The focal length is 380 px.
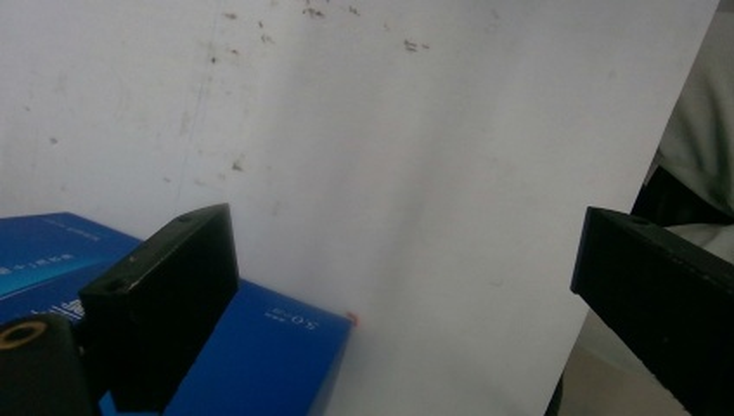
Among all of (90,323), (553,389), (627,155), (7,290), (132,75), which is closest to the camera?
(90,323)

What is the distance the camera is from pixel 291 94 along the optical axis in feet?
0.836

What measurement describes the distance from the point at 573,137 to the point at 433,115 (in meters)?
0.087

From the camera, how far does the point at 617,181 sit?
23.0 centimetres

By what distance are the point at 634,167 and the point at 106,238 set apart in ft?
1.170

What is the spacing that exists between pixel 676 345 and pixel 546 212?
0.181 metres

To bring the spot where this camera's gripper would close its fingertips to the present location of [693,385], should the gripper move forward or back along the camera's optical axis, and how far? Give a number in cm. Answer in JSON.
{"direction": "back", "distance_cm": 4.8}

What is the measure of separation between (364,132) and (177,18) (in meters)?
0.156

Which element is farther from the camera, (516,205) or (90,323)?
(516,205)

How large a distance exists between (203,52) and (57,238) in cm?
15.8

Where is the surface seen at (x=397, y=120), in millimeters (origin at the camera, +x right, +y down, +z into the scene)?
(19, -57, 246)

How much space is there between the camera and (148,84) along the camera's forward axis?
0.889 feet

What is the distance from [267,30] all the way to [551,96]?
0.189 m

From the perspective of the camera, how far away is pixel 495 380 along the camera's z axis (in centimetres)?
25.6

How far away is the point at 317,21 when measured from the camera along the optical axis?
24.7 cm

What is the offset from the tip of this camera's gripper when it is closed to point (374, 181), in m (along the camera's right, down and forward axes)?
(-0.005, -0.026, 0.139)

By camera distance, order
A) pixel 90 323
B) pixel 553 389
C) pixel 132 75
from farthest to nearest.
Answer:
1. pixel 132 75
2. pixel 553 389
3. pixel 90 323

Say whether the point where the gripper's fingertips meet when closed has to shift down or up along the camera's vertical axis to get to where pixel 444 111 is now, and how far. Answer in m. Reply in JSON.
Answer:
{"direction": "up", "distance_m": 0.069}

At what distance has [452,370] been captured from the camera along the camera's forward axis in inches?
10.22

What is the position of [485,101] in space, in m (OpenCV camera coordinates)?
(0.074, -0.067, 0.236)

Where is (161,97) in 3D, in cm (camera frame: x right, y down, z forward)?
(-14.9, -8.0, 27.1)

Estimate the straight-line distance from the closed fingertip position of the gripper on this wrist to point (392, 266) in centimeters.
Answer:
14.7

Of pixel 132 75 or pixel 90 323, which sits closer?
pixel 90 323

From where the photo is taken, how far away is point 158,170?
278mm

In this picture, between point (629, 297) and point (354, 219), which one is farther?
point (354, 219)

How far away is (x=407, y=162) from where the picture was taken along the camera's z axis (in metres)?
0.248

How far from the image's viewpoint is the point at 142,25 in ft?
0.875
